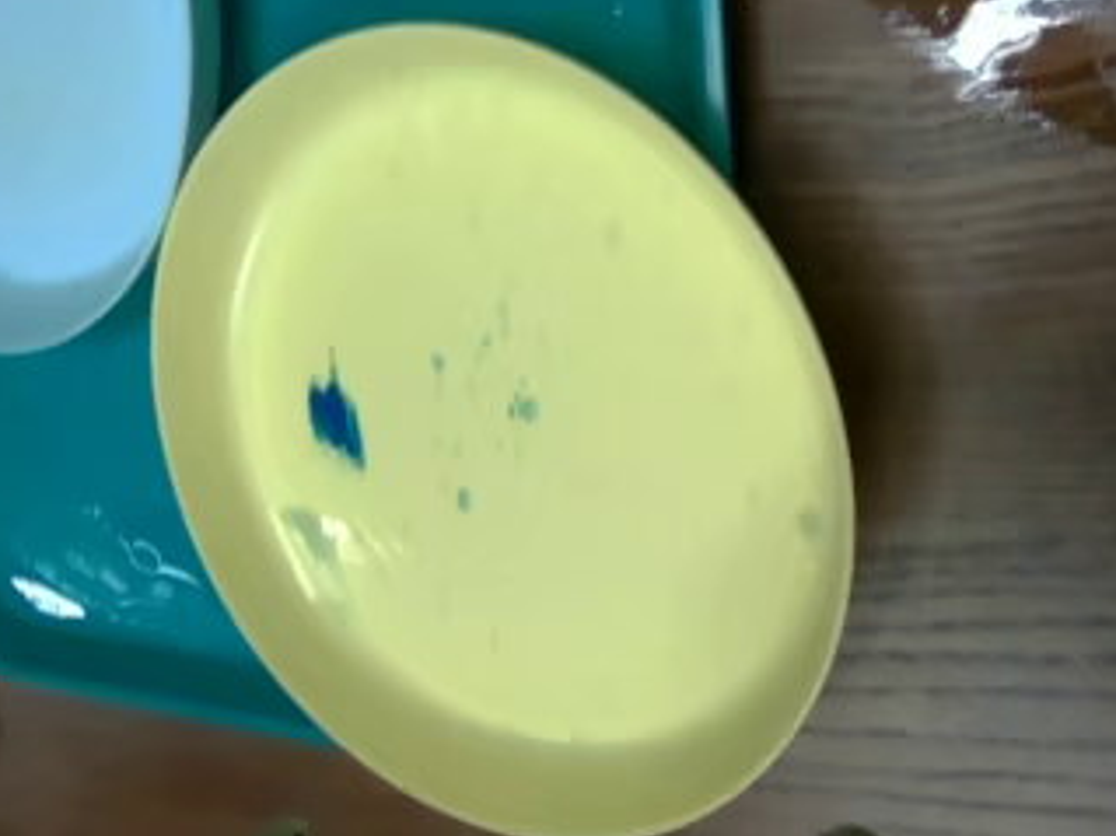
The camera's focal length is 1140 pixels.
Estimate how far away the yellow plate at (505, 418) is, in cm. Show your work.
Real span ≈ 17.8 cm
Edge pixels: (311, 51), (695, 817)
Span in the image = √((695 − 311)² + (817 − 51)²) = 857 px
Distance from the camera = focal length × real span ÷ span in the image = 1140 × 17.8 ÷ 857 = 23.7 cm
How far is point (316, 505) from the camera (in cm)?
29.8
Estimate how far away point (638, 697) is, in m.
0.264
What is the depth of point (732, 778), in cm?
23.4
